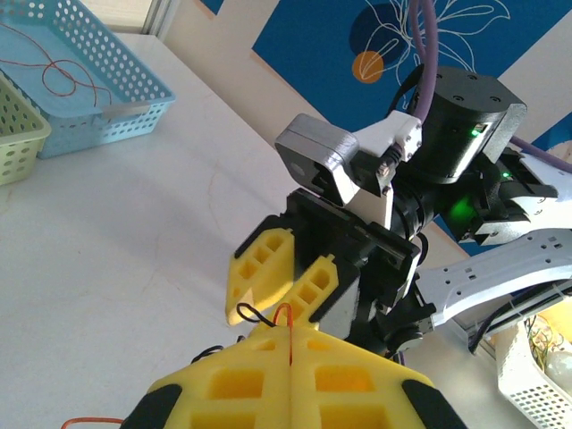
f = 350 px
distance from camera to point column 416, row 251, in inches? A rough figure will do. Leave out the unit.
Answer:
8
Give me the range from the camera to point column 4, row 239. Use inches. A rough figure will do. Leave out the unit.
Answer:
14
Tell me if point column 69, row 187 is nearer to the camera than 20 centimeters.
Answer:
No
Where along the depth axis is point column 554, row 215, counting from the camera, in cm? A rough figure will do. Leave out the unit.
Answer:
31
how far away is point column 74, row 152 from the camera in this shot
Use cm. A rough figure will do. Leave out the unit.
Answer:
47
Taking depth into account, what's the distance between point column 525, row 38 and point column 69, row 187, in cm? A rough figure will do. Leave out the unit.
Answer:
72
